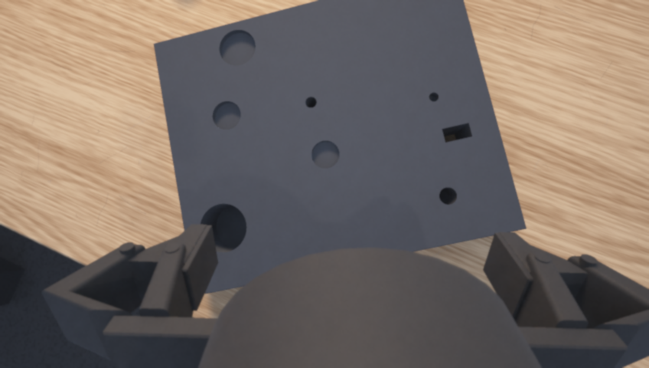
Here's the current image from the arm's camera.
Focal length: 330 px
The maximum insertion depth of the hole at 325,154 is 4 mm.
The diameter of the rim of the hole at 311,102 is 8 mm.
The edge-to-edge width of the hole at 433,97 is 6 mm.
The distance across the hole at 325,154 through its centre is 18 mm.
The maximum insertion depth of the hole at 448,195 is 20 mm.
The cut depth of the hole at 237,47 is 4 mm.
